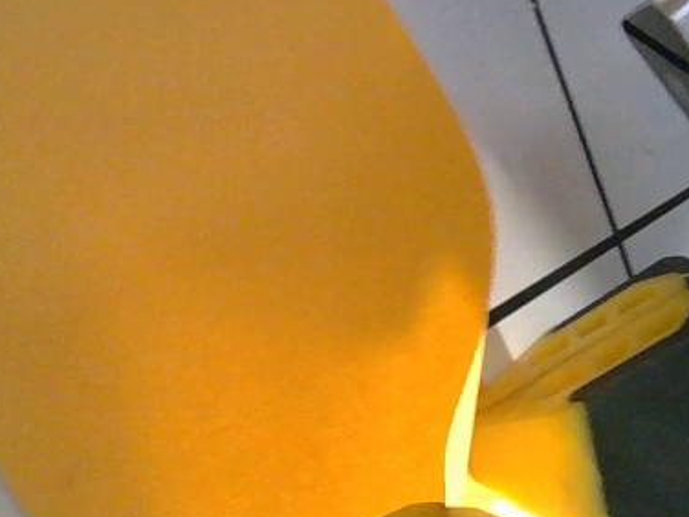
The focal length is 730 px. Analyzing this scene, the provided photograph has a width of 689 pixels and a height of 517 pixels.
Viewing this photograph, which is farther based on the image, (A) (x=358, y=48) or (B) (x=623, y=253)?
(B) (x=623, y=253)

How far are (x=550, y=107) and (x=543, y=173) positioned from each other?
0.92 inches

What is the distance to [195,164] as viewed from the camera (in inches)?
5.70

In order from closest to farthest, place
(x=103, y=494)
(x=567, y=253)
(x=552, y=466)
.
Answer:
1. (x=103, y=494)
2. (x=552, y=466)
3. (x=567, y=253)

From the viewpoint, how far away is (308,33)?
0.550 feet

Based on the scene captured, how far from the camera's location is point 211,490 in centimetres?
13.4

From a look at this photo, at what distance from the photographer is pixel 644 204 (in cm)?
24.1

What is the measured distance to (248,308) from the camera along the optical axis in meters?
0.145

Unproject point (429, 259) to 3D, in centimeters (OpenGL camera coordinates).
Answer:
(2.1, 0.0, -17.5)

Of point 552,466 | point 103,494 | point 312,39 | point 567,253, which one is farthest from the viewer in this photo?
point 567,253

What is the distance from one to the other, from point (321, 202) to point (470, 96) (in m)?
0.062

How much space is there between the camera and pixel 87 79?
13.6cm

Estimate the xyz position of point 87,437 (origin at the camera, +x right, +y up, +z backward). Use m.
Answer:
(-0.042, -0.030, -0.124)

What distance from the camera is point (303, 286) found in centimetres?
15.3

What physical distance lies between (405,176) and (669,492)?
92 millimetres

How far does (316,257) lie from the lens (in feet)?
0.513

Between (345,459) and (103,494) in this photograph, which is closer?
(103,494)

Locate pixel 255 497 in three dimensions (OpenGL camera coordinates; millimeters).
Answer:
(-17, -45, -138)

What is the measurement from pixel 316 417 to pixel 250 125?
61mm

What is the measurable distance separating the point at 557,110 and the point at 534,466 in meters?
0.117

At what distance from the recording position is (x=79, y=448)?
0.123 metres

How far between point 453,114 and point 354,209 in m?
0.046

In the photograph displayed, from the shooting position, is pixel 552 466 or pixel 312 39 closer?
pixel 552 466
